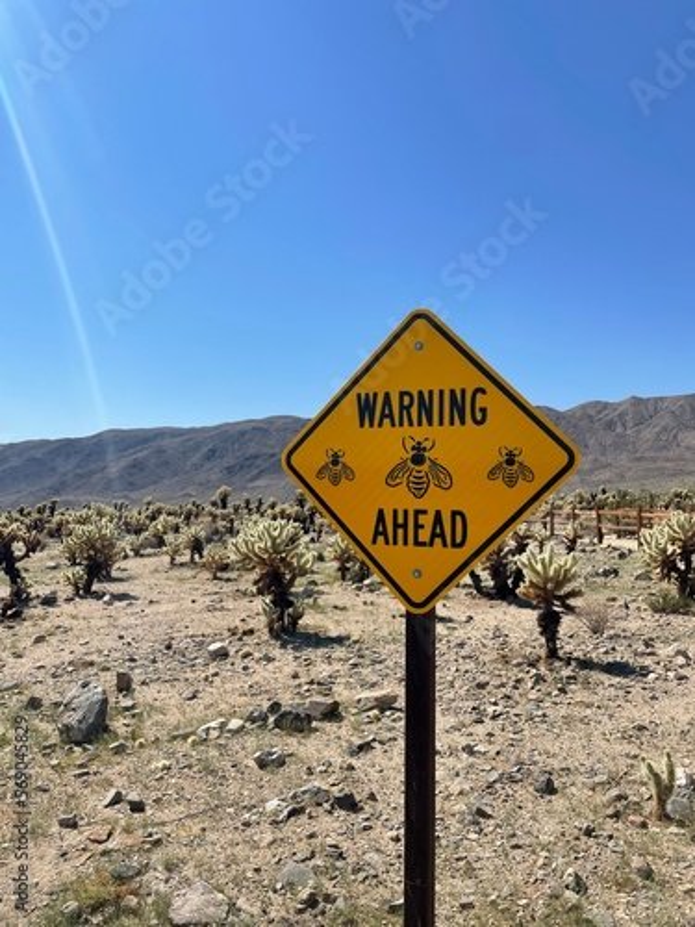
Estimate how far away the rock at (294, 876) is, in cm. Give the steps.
Edges: (277, 878), (315, 878)
Actual span ≈ 26.1 cm
Apparent span = 315 - 277 = 38 px
Focal length ≈ 640 px
Depth = focal length · actual span / apparent span = 640 · 26.1 / 38 = 439.6 cm
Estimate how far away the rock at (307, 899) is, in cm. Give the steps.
Edges: (308, 885), (307, 911)
Actual span ≈ 16.7 cm
Apparent span = √((308 - 307)² + (911 - 885)²) = 26 px
Depth = focal length · actual span / apparent span = 640 · 16.7 / 26 = 411.1 cm
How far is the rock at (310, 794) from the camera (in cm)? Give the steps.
Edges: (289, 794), (331, 797)
Actual span ≈ 36.2 cm
Apparent span = √((331 - 289)² + (797 - 794)²) = 42 px
Depth = focal length · actual span / apparent span = 640 · 36.2 / 42 = 551.6 cm
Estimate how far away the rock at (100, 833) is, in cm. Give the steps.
Edges: (86, 834), (113, 834)
Actual span ≈ 20.9 cm
Apparent span = 113 - 86 = 27 px
Depth = focal length · actual span / apparent span = 640 · 20.9 / 27 = 495.4 cm
